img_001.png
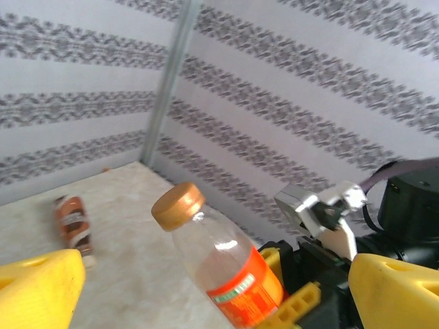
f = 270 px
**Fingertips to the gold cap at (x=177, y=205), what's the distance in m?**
0.106m.

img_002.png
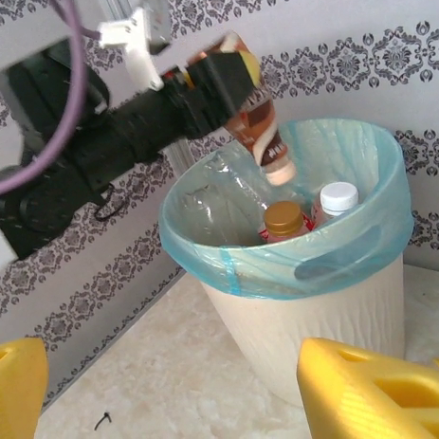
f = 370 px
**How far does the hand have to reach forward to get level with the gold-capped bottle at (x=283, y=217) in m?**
0.284m.

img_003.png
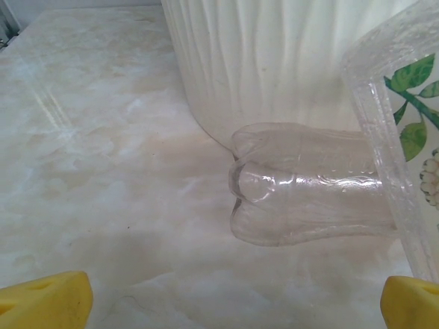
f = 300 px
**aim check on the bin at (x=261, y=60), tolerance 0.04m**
No.

